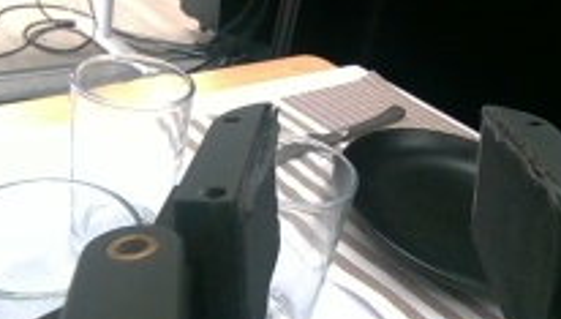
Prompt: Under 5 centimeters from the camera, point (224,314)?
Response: No.

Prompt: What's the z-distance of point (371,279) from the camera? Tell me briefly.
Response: Looks like 38.2 centimeters.

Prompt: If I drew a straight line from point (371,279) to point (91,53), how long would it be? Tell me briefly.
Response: About 189.1 centimeters, straight-line.

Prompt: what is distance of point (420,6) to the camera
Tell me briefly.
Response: Approximately 152.6 centimeters.

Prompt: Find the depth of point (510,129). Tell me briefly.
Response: Its depth is about 10.1 centimeters.

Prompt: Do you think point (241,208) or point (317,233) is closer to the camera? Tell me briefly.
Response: Point (241,208), I think.

